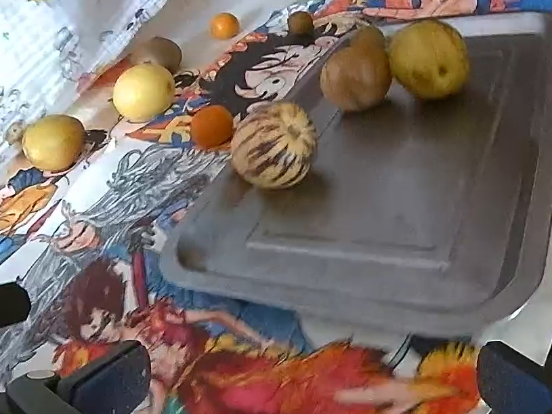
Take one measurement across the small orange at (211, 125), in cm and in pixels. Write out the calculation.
True span ≈ 3.3 cm
Edges: (211, 105), (211, 148)
Apparent span = 148 − 105 = 43 px
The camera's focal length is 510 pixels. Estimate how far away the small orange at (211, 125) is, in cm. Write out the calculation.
Distance = focal length × true span ÷ apparent span = 510 × 3.3 ÷ 43 = 39.1 cm
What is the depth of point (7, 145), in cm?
43.9
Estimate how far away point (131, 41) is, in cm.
55.4
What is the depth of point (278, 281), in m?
0.248
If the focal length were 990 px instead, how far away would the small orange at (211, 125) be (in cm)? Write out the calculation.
Distance = focal length × true span ÷ apparent span = 990 × 3.3 ÷ 43 = 76.0 cm
